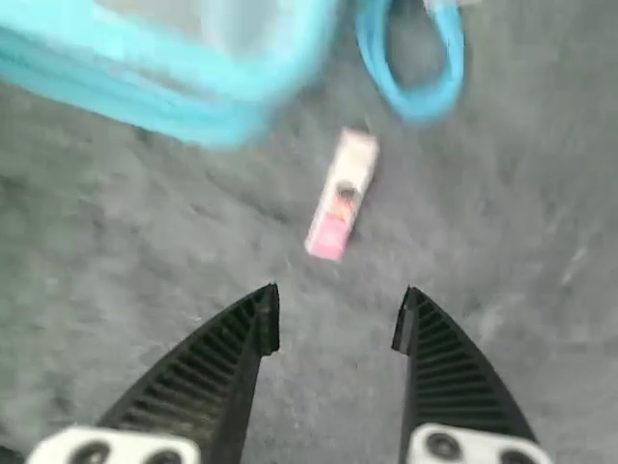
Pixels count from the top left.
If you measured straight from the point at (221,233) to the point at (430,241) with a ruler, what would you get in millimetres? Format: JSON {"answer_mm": 103}
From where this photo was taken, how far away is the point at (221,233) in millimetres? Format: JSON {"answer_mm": 212}
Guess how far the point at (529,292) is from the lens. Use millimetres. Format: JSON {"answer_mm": 225}
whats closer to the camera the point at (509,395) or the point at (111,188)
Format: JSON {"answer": "point at (509,395)"}
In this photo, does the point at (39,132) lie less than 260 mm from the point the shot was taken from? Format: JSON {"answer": true}
